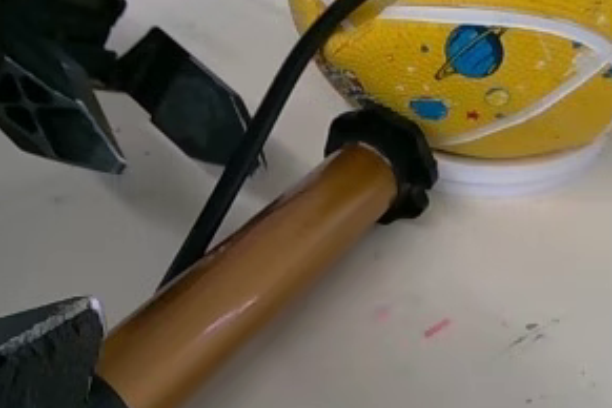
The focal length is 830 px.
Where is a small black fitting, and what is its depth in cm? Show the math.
Position in the image: (379, 129)
Edges: (350, 112), (424, 206)
Span in the image = √((424 - 350)² + (206 - 112)²) = 120 px
True span ≈ 4.3 cm
Depth = focal length · true span / span in the image = 830 · 4.3 / 120 = 29.7 cm
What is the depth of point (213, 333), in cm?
23.0
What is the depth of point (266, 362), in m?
0.27
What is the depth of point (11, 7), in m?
0.24
